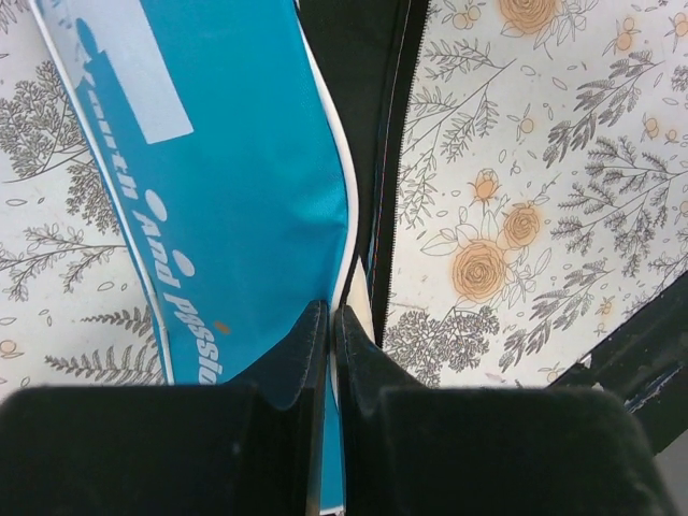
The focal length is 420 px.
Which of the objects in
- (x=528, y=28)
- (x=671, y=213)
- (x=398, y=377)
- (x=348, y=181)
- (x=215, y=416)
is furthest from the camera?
(x=671, y=213)

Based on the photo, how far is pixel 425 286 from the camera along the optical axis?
0.270m

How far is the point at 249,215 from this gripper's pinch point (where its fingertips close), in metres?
0.047

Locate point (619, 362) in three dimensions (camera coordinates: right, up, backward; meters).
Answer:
(0.218, -0.077, -0.320)

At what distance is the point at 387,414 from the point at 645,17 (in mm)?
355

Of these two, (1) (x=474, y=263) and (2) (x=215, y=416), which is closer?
(2) (x=215, y=416)

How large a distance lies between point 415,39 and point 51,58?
193 mm

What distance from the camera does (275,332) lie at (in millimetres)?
161

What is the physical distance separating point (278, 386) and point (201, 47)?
0.406ft

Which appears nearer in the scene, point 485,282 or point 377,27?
point 377,27

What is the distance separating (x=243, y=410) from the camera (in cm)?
4.0

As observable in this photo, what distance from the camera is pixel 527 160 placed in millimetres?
272

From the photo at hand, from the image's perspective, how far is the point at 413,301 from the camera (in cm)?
26.9

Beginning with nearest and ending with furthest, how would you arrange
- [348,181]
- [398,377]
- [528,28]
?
[398,377] → [348,181] → [528,28]

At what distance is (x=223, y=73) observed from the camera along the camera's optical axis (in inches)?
5.80

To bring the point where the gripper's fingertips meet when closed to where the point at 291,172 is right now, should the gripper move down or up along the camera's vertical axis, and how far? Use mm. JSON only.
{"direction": "up", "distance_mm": 49}

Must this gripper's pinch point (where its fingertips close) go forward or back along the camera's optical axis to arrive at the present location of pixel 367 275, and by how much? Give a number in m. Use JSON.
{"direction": "forward", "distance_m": 0.111}

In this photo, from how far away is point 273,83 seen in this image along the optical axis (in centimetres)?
14.7

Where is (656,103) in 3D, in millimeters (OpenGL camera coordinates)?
(222, 109, -288)

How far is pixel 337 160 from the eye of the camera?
14.6 centimetres

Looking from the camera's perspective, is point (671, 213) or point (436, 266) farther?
point (671, 213)

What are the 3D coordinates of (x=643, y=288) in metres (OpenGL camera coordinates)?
(0.230, -0.020, -0.311)

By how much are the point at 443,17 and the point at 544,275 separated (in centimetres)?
17.8

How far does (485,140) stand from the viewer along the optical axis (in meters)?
0.263

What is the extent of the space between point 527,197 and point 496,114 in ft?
0.189

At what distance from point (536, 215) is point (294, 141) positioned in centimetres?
20.0

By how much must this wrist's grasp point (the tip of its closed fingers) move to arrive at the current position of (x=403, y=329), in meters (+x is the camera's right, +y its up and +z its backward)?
(0.045, -0.025, -0.122)
